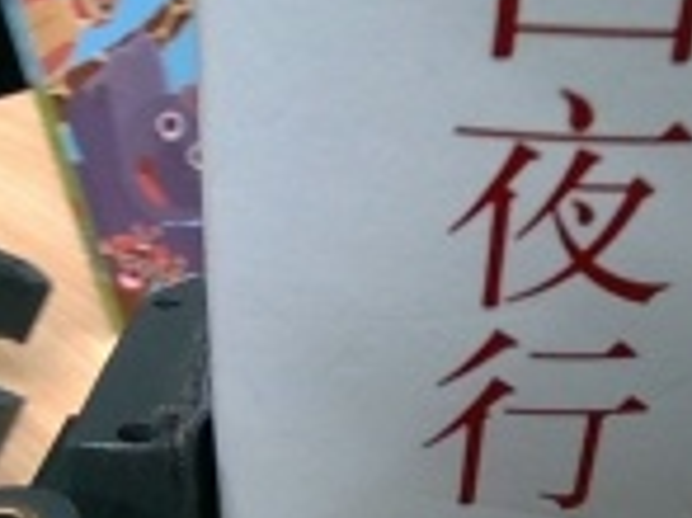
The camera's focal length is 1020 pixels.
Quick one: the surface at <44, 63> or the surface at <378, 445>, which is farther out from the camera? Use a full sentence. Comparing the surface at <44, 63> and the surface at <378, 445>, the more distant object is the surface at <44, 63>.
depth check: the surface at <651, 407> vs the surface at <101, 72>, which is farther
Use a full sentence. Ranking the surface at <651, 407> and the surface at <101, 72> by depth, the farther comes out as the surface at <101, 72>.
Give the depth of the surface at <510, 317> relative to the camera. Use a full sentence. The distance between the lens and the surface at <510, 317> is 2.5in.
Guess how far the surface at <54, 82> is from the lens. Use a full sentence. The distance between the camera and the surface at <54, 82> comes out to 12.2in.
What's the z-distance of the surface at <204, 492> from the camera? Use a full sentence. The photo places the surface at <204, 492> at a depth of 3.3in.
